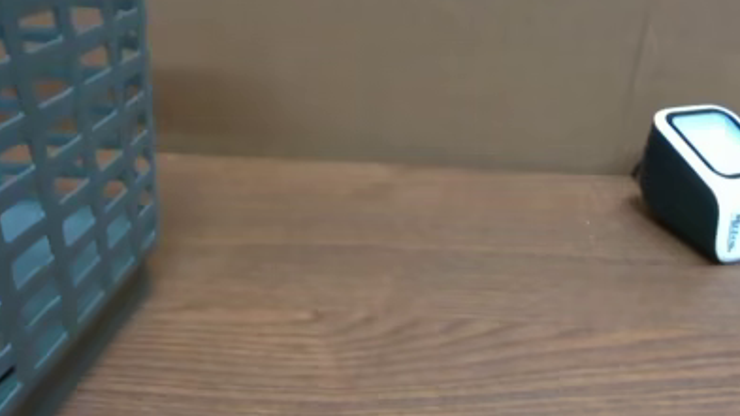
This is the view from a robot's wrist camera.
Is point x=343, y=217 nearer to the camera than point x=31, y=339, or the other way round? -> point x=31, y=339
Is point x=147, y=153 nearer to the camera than point x=533, y=38, or the other way round? -> point x=147, y=153
Tell me the distance between point x=533, y=38 and point x=147, y=153. -> 35.8 cm
What's the distance from my viewpoint to point x=155, y=12? -> 61.3 cm
